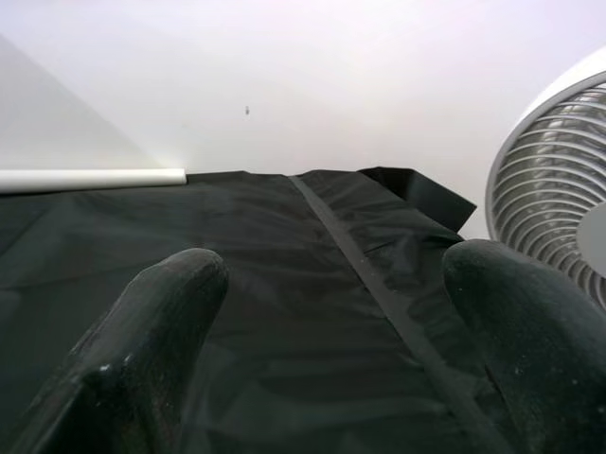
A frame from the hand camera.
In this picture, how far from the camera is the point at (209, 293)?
8.9 cm
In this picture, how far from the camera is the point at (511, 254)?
8.4 cm
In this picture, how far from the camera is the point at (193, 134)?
61.4 cm
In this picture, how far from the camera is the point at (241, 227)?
43.8 cm
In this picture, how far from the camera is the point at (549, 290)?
7.0 cm
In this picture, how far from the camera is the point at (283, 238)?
41.2 cm
